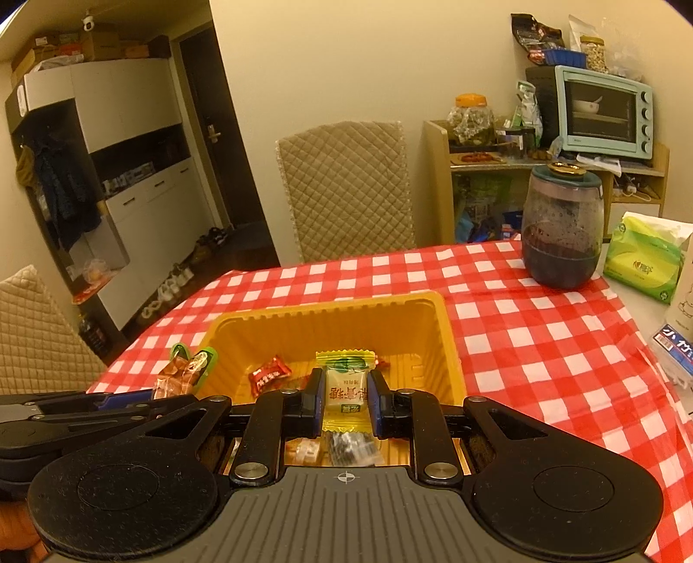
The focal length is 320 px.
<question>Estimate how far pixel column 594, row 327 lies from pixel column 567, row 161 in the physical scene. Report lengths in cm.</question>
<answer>79.4 cm</answer>
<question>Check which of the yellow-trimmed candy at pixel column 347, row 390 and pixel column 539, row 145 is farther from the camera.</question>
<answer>pixel column 539, row 145</answer>
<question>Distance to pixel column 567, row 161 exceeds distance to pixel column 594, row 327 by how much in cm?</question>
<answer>48.0 cm</answer>
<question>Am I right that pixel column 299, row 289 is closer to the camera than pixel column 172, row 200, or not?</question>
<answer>yep</answer>
